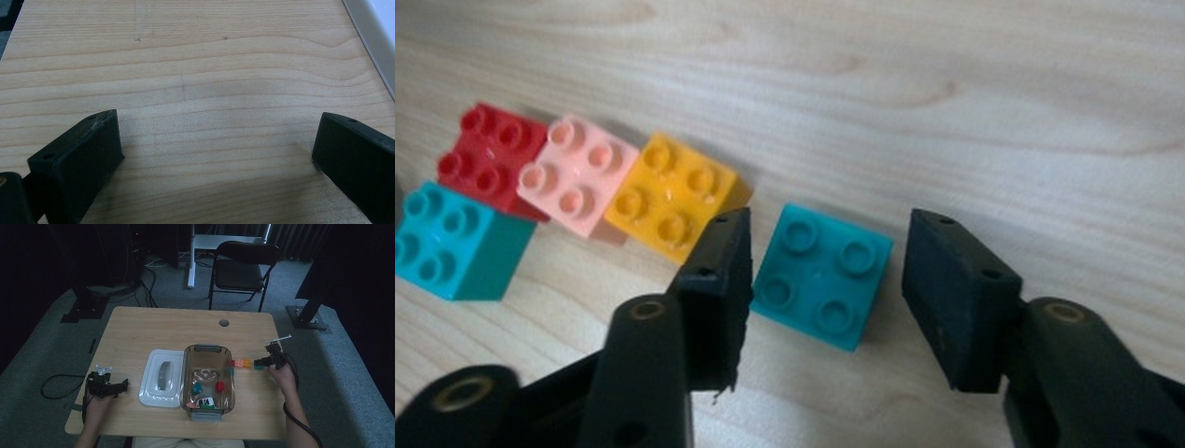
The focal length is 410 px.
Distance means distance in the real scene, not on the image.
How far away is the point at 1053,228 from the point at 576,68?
17.8 cm

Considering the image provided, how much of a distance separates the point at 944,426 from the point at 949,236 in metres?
0.064

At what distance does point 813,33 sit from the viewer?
0.145 meters

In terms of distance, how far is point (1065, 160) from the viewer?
122mm

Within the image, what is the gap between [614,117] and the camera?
0.497ft

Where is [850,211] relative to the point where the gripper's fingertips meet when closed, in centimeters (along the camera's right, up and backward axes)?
(1.1, 1.0, -1.8)

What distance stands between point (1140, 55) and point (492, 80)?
9.21 inches

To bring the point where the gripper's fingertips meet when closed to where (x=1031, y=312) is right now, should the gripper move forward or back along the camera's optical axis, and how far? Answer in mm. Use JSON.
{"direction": "back", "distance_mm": 44}

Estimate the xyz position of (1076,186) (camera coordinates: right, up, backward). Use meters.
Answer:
(0.086, 0.011, -0.120)

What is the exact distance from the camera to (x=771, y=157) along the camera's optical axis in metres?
0.138

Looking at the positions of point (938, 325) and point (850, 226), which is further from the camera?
point (850, 226)

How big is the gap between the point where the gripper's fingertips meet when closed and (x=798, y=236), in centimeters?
0.8

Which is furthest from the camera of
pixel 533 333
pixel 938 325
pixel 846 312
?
pixel 533 333

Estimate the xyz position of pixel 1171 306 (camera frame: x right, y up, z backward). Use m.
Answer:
(0.105, -0.023, -0.110)

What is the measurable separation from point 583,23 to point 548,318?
0.381 feet

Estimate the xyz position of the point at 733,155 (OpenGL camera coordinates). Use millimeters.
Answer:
(-19, 23, -140)

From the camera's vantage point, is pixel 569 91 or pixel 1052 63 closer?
pixel 1052 63

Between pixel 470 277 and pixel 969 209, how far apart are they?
160 mm

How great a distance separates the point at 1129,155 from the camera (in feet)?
0.392

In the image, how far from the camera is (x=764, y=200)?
0.444 feet

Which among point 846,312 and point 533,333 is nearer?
point 846,312

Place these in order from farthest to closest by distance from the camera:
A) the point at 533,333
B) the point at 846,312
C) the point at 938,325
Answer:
1. the point at 533,333
2. the point at 846,312
3. the point at 938,325

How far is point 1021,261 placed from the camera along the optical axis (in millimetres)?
119

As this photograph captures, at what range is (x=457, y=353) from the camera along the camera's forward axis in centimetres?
14.3

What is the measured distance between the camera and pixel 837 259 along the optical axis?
0.369ft

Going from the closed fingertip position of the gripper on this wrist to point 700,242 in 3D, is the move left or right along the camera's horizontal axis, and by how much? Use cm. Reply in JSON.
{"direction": "left", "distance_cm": 2.8}

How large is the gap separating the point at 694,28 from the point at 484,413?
0.465ft
